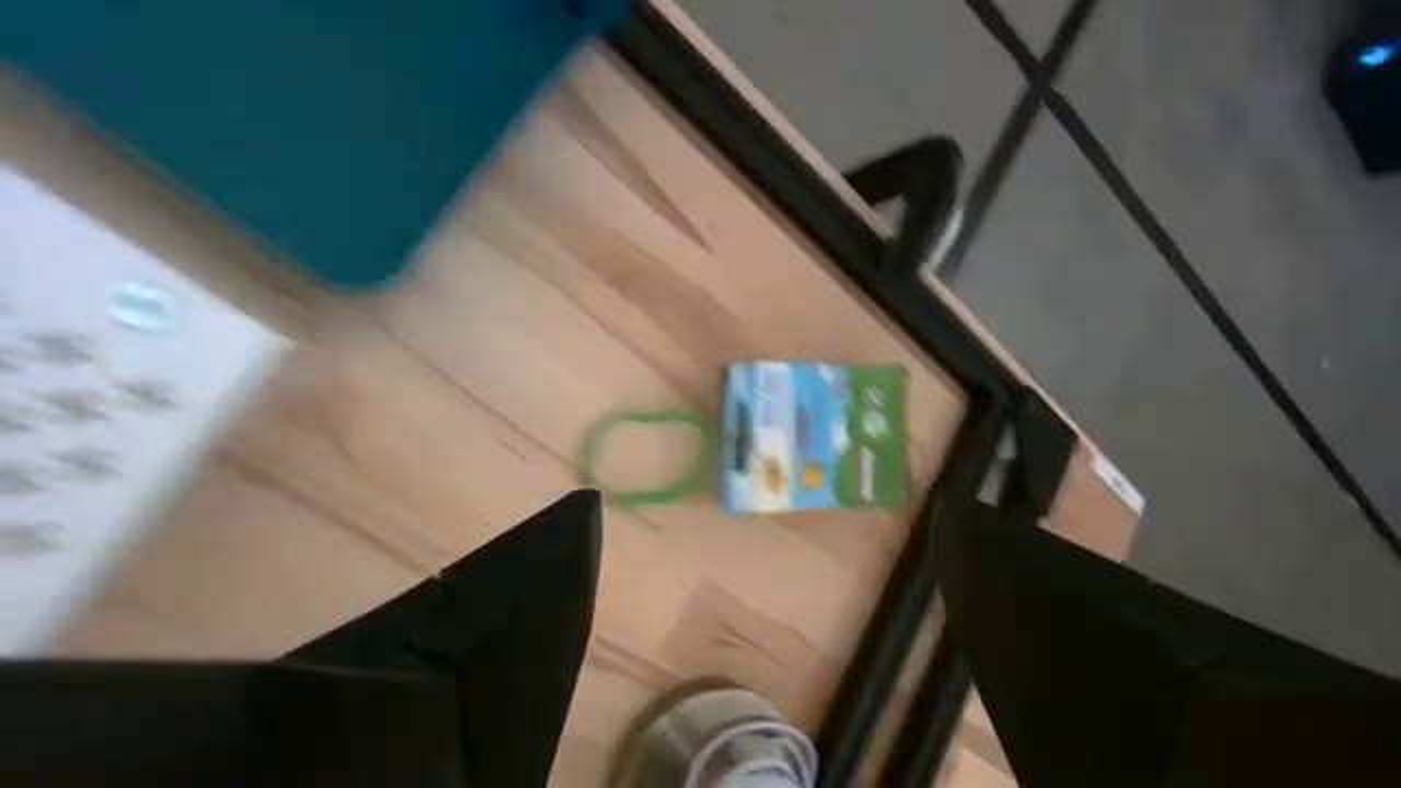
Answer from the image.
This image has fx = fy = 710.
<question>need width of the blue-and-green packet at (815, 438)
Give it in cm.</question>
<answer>Maybe 7 centimeters.</answer>
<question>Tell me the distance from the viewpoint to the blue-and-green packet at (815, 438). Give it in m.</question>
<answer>Somewhere near 0.37 meters.</answer>
